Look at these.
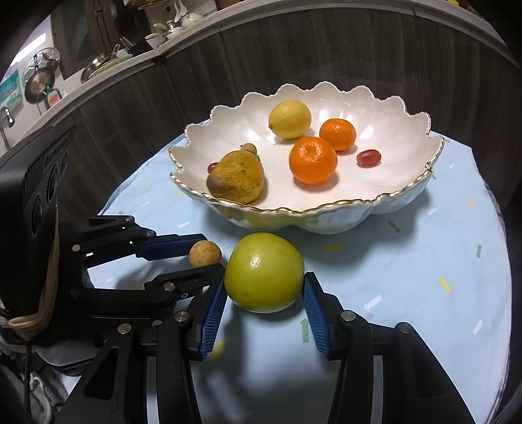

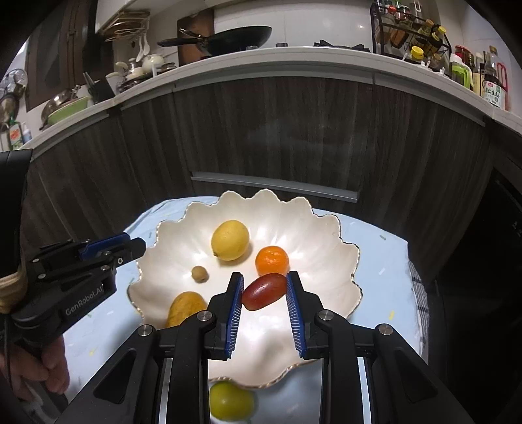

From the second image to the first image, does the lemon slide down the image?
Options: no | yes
no

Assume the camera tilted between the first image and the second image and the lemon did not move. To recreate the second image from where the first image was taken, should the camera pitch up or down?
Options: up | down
up

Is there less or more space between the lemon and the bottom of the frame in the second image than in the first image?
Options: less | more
less

